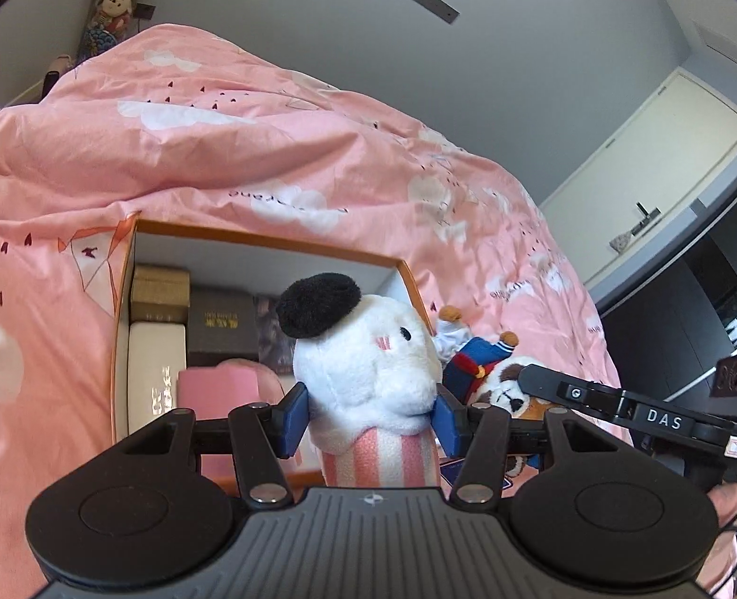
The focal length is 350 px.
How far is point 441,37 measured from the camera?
1.499m

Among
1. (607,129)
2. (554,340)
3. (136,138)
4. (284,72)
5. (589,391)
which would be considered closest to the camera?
(589,391)

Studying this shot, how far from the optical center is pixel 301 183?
0.498 metres

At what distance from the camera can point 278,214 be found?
0.440m

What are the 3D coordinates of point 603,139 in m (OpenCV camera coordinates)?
(1.740, -1.206, 1.997)

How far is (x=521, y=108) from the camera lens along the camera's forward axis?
1.847 meters

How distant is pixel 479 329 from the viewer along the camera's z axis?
589 millimetres

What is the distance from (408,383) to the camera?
127 millimetres

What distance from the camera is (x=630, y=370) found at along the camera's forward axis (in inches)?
67.35

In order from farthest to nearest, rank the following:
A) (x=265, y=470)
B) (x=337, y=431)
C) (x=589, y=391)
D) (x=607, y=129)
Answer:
1. (x=607, y=129)
2. (x=589, y=391)
3. (x=337, y=431)
4. (x=265, y=470)

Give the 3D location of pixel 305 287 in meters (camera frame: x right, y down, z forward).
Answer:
(-0.026, -0.005, 0.146)

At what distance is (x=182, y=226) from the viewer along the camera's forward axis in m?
0.272

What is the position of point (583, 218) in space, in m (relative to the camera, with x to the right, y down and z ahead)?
(1.523, -0.582, 2.125)

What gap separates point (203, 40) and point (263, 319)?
2.667 feet

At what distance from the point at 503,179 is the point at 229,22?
62.23 inches

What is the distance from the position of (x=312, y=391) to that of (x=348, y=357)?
0.021m

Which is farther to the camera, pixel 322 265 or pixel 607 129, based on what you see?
pixel 607 129

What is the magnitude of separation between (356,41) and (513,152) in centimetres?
126.6

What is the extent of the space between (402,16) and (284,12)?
2.001ft

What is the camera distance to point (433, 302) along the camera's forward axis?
537 millimetres

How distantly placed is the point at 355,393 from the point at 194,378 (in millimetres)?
201

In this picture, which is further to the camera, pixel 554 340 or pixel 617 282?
pixel 617 282
